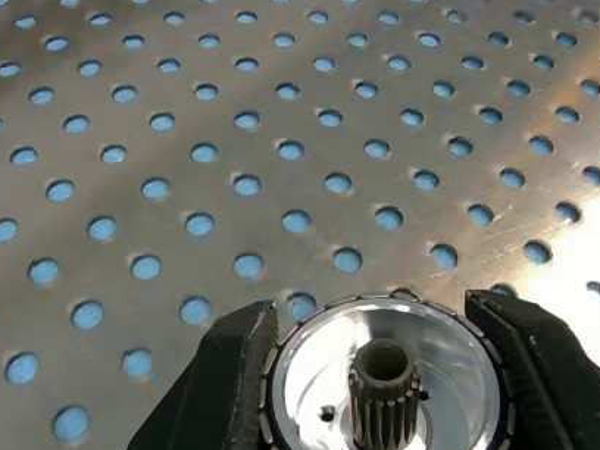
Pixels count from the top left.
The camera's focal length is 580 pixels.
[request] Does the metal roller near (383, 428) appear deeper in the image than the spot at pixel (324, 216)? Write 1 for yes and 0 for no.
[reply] 0
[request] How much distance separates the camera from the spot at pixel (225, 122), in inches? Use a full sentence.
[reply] The estimated depth of the spot at pixel (225, 122) from the camera is 6.6 in.
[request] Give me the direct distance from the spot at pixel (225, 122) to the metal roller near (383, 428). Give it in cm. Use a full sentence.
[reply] As the crow flies, the spot at pixel (225, 122) to the metal roller near (383, 428) is 11.2 cm.
